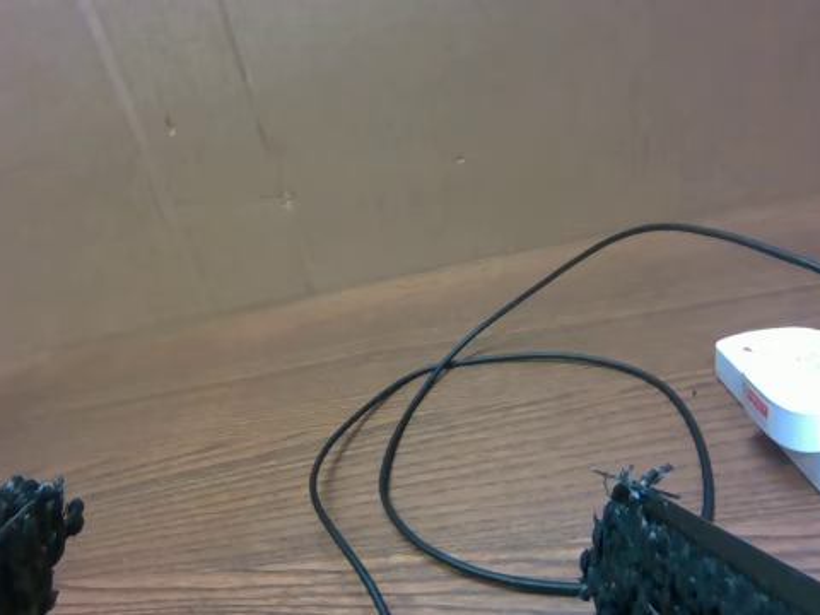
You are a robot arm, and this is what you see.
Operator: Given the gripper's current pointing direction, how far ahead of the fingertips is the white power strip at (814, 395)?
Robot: ~0.150 m
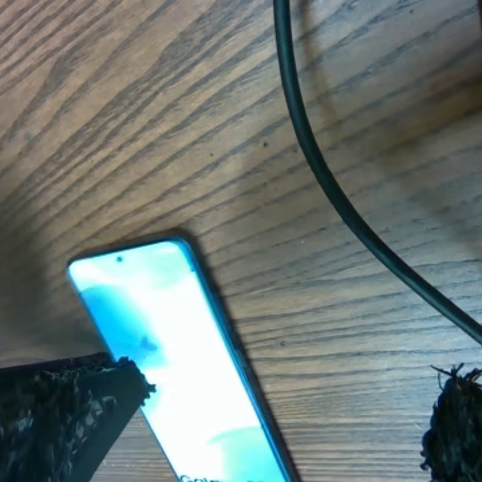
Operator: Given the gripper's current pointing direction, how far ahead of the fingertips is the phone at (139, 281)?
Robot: ~0.097 m
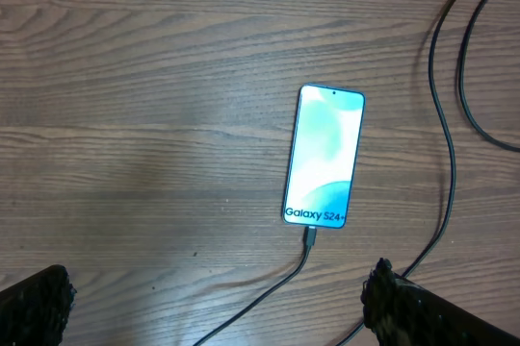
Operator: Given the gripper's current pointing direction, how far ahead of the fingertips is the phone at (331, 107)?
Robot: ~0.277 m
